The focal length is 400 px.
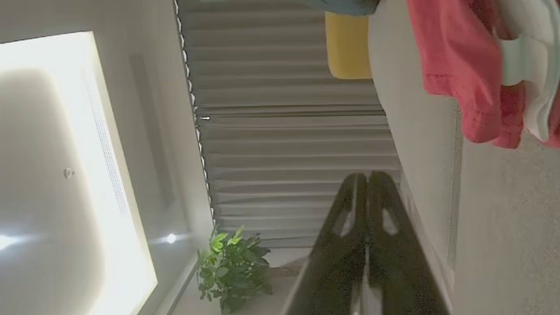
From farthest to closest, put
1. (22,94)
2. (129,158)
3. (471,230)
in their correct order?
(129,158), (22,94), (471,230)

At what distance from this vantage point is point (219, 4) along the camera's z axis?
12.415 feet

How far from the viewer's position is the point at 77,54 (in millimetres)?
3073

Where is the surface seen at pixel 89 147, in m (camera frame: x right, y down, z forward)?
(-1.364, -0.078, 3.241)

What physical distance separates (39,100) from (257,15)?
1.855 meters

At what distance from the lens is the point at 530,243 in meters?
0.230

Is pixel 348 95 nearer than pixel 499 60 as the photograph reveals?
No

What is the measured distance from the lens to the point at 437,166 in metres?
0.671

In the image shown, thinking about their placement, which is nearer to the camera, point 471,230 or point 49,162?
point 471,230

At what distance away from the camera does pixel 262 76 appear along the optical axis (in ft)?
12.941

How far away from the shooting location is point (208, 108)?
4162 millimetres

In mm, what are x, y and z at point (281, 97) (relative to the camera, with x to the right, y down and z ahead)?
(26, -586, 3977)

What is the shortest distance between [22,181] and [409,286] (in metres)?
3.022

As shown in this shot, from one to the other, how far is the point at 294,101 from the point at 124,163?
156.2 cm

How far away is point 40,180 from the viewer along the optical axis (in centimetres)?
281.2

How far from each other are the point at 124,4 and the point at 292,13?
1399mm

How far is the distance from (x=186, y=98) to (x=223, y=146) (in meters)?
0.581

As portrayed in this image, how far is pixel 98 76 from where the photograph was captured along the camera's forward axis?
10.607 ft

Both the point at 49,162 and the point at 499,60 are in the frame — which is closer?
the point at 499,60

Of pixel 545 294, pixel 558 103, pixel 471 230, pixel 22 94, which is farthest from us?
pixel 22 94

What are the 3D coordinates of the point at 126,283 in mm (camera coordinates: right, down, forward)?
(-1264, 1064, 3683)

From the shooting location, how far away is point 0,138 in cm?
252.4

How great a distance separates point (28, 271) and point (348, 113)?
2.710 meters
